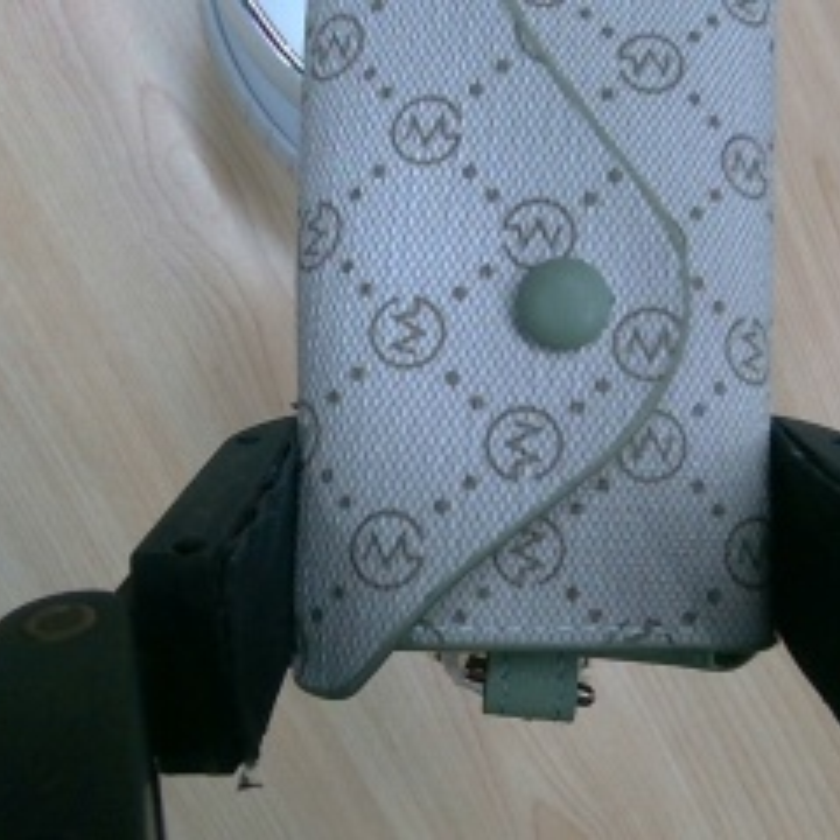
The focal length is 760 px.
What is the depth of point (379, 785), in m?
0.253
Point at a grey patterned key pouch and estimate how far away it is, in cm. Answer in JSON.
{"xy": [533, 330], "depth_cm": 7.9}
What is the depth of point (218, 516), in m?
0.071
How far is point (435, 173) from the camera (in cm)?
8.0
